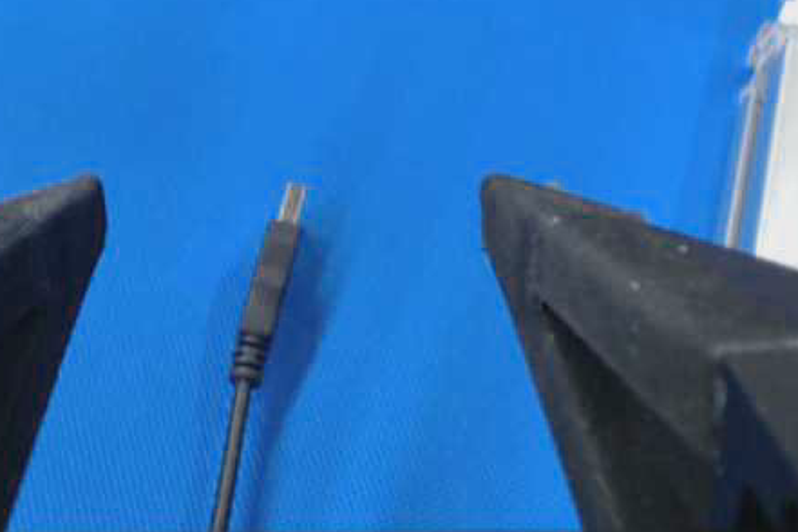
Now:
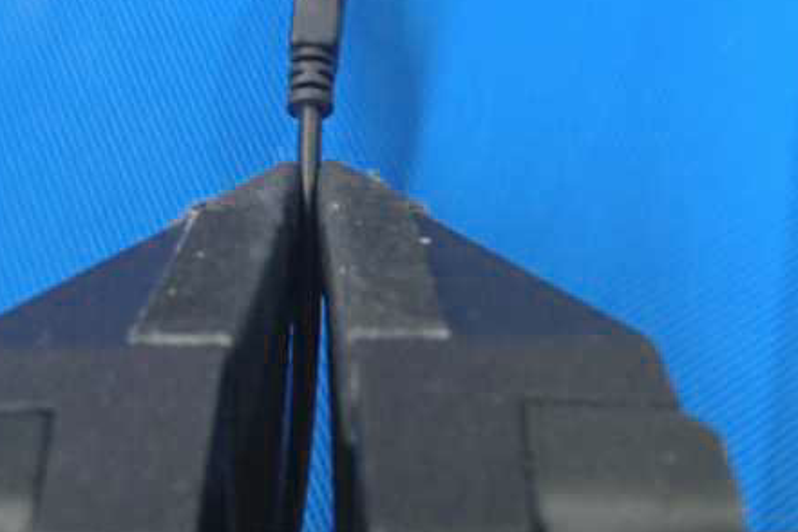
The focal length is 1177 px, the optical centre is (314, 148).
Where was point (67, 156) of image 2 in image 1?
[65, 404]
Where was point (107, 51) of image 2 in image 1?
[109, 328]
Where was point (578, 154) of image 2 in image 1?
[448, 463]
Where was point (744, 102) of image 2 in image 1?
hidden
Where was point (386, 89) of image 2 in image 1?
[312, 390]
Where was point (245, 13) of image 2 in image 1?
[217, 315]
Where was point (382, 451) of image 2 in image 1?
on the gripper
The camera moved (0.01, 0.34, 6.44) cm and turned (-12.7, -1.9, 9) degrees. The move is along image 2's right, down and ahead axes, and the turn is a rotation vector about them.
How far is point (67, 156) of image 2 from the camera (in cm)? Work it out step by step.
Match in image 1: (65, 404)
Lens distortion: small
Corrected for the turn = (65, 404) rotated by (12.7, 1.9, -9) degrees = (133, 171)
Shift in x = 133 - 67 = 66 px
Pixels from centre = 133 - 314 = -181 px
Depth = (focal length × move right - pixels from centre × move ahead) / shift = (1177 × 0.01 - (-181) × 6.44) / 66 = (11.77 - (-1165.64)) / 66 = 1177.41 / 66 = 17.8 cm
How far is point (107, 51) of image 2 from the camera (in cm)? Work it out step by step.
Match in image 1: (109, 328)
Lens distortion: small
Corrected for the turn = (109, 328) rotated by (12.7, 1.9, -9) degrees = (161, 93)
Shift in x = 161 - 107 = 54 px
Pixels from centre = 161 - 314 = -153 px
Depth = (focal length × move right - pixels from centre × move ahead) / shift = (1177 × 0.01 - (-153) × 6.44) / 54 = (11.77 - (-985.32)) / 54 = 997.09 / 54 = 18.5 cm
